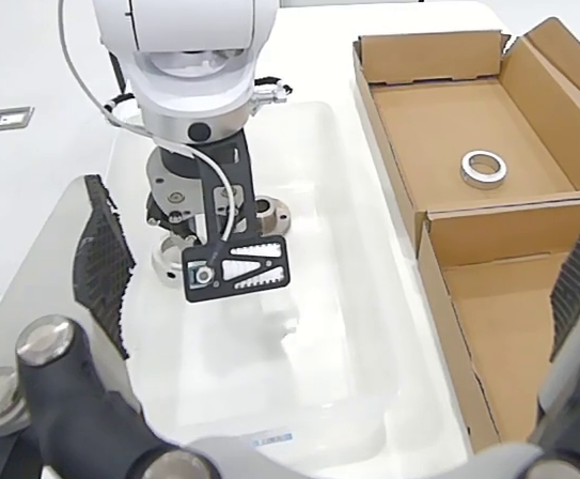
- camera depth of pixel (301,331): 45 centimeters
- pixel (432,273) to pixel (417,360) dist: 7 centimeters
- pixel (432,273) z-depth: 43 centimeters
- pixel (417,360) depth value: 42 centimeters
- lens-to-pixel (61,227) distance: 11 centimeters
